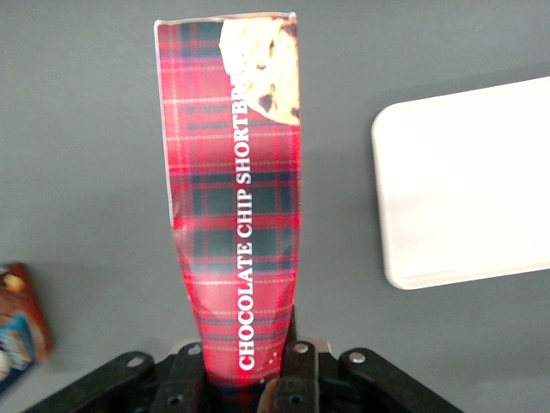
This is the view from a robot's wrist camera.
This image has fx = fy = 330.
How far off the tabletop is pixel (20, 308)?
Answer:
It's 1.5 inches up.
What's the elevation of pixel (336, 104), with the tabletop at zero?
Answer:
It's 0.0 inches up.
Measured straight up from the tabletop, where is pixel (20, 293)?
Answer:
Its height is 1.2 inches.
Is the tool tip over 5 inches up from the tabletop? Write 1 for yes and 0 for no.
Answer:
1
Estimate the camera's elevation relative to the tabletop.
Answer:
The camera is at 18.1 inches.
